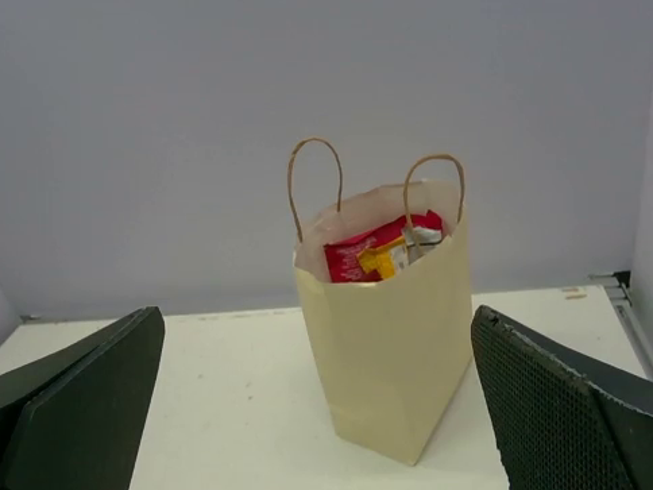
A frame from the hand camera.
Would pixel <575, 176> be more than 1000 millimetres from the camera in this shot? No
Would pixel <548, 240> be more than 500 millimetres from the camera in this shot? Yes
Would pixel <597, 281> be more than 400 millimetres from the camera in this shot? Yes
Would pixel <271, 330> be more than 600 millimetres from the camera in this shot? Yes
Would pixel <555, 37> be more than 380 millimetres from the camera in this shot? Yes
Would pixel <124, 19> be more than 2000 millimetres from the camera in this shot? No
